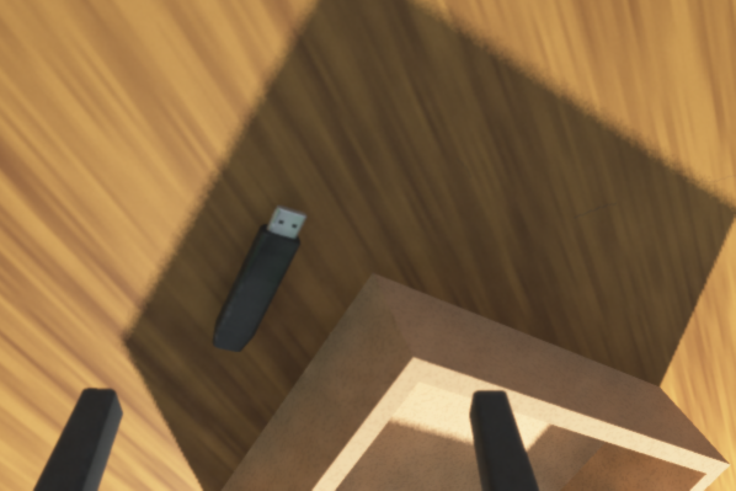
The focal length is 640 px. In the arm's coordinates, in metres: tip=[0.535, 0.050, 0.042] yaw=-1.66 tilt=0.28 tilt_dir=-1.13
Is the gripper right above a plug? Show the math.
Plug: pixel (259, 279)
Going straight down, the gripper lands at: (263, 265)
Error right in the picture ~ -0.002 m
Error up in the picture ~ -0.005 m
Picture right, in the arm's axes = (cos(yaw), sin(yaw)) = (cos(-1.66), sin(-1.66)) = (-0.089, -0.996)
Picture up, in the arm's axes = (-sin(yaw), cos(yaw)) = (0.996, -0.089)
Move = error right * picture right + error up * picture up = -0.002 * (-0.089, -0.996) + (-0.005) * (0.996, -0.089) = (-0.005, 0.002) m
Goal = tip + move = (0.535, 0.050) + (-0.005, 0.002) = (0.530, 0.052) m
Distance to move = sqrt((-0.005)**2 + 0.002**2) = 0.005 m
Lined up (within 0.02 m)? 0.005 < 0.02, so yes
